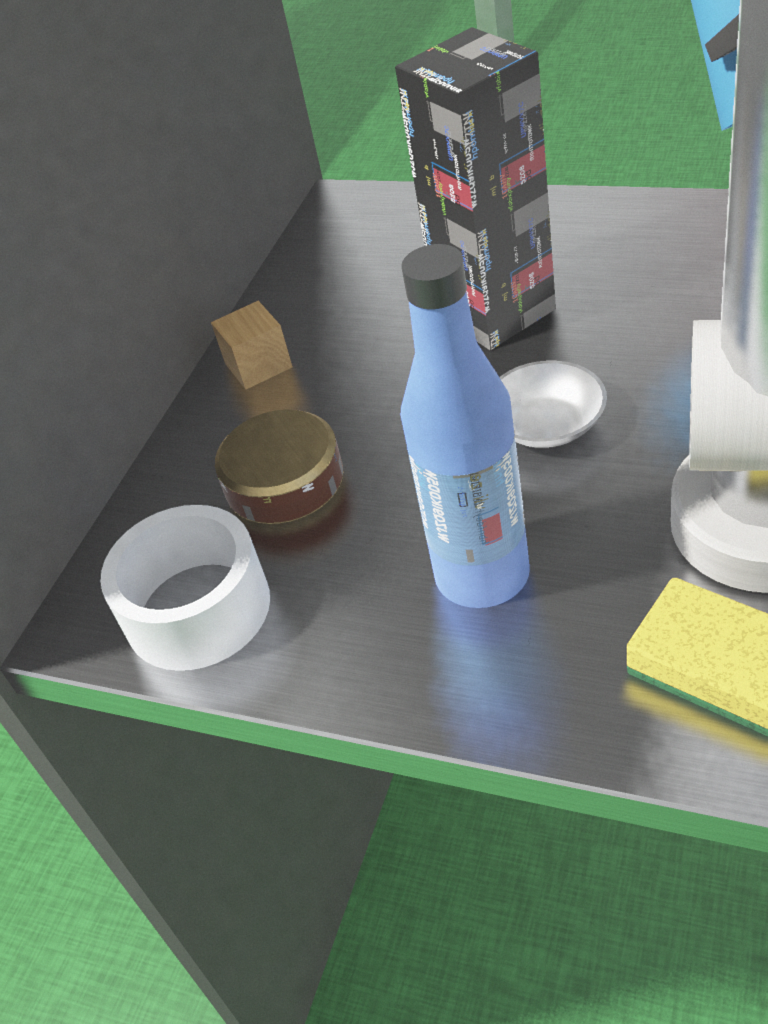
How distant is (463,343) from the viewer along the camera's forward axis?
1.840 ft

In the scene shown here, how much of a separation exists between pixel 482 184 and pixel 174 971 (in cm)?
107.2

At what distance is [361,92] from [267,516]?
246.8 cm

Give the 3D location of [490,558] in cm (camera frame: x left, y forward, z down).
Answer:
(-6.2, 65.3, 2.7)

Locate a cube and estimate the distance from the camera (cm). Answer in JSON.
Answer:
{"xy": [252, 344], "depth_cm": 84.8}

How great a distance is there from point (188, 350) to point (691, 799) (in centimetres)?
52.2

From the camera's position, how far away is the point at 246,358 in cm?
85.3

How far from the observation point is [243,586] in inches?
26.51

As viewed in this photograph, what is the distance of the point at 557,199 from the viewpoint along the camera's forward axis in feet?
3.22

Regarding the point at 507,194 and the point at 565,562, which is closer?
the point at 565,562

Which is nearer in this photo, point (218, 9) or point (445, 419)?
point (445, 419)

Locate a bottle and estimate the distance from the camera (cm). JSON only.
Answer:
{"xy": [461, 440], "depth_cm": 58.5}

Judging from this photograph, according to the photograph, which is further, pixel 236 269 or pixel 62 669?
pixel 236 269

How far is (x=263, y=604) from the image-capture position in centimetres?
70.3

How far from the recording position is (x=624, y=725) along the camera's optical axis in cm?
61.2

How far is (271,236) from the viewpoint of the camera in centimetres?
99.9

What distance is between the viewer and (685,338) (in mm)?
825

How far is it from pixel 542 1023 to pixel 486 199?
3.143 ft

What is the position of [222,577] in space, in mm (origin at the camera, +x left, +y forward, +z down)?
(106, 738, 43)
